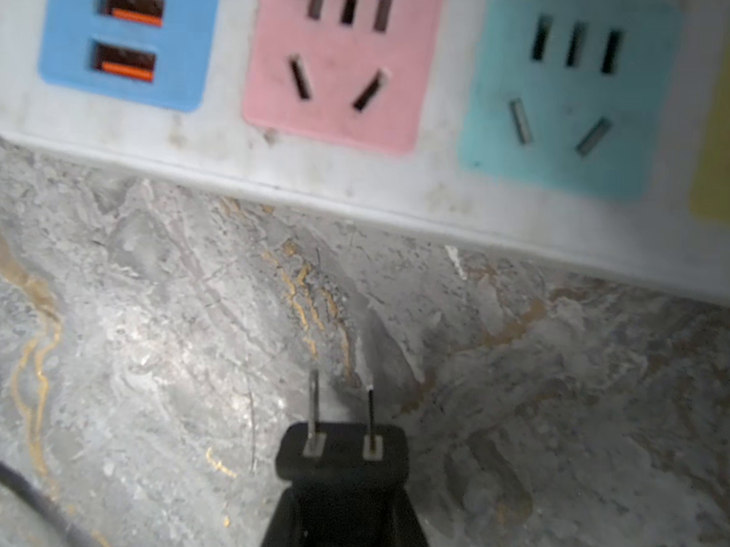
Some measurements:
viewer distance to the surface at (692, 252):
8.0 centimeters
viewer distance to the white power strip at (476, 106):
7.9 centimeters
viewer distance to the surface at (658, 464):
11.2 centimeters
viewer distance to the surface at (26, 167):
11.1 centimeters
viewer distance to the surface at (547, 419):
11.2 centimeters
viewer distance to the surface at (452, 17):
7.9 centimeters
